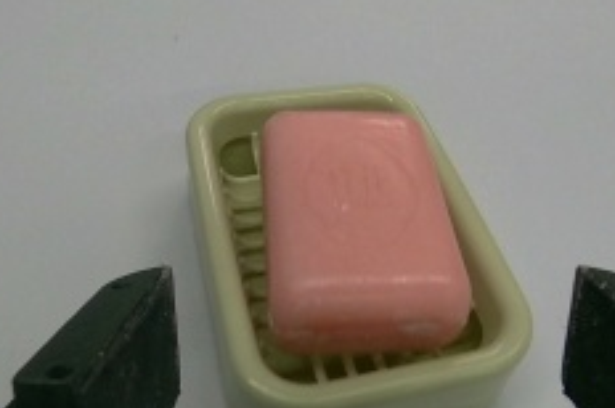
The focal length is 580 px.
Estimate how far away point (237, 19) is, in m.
0.29
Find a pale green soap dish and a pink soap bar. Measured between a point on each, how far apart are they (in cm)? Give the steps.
Pale green soap dish: at (316, 406), depth: about 14.1 cm
Pink soap bar: at (367, 271), depth: about 15.1 cm
Gap in the image plane: about 3.6 cm
Depth gap = 15.1 - 14.1 = 1.0 cm
Distance = sqrt(gap in the image plane^2 + depth gap^2) = sqrt(3.6^2 + 1.0^2) = 3.7 cm
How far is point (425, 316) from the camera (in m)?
0.15
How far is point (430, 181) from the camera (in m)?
0.17
